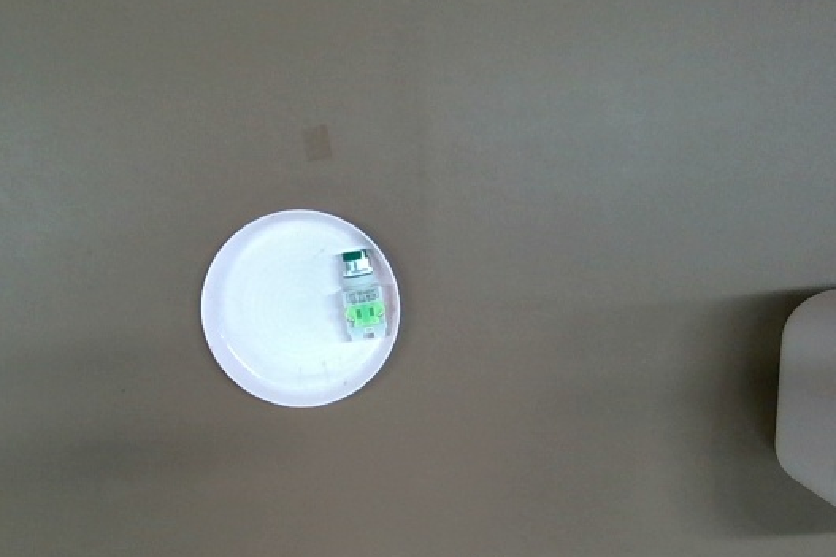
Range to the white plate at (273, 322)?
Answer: Relative to the camera, the white plate at (273, 322) sits at a depth of 59.0 centimeters.
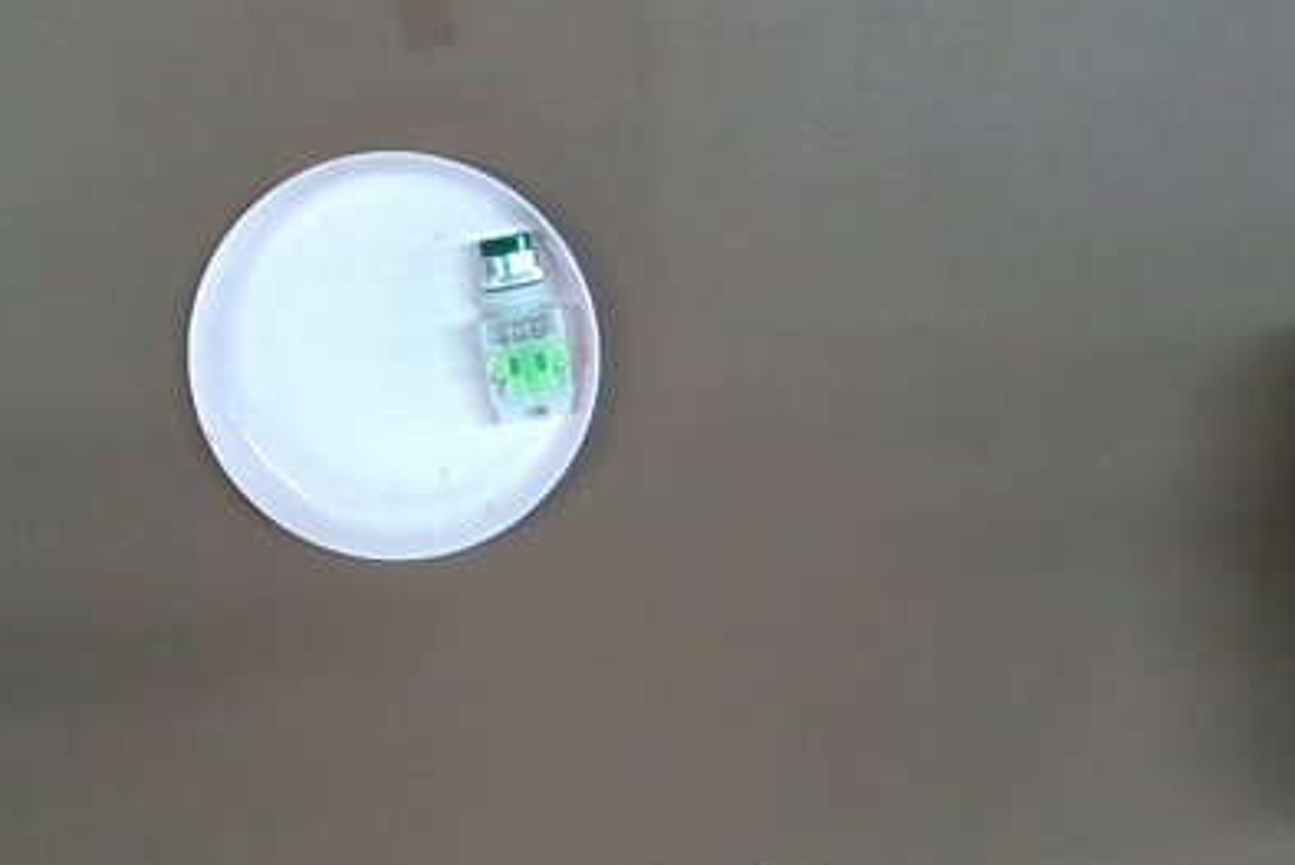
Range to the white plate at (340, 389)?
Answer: Relative to the camera, the white plate at (340, 389) sits at a depth of 59.1 centimeters.
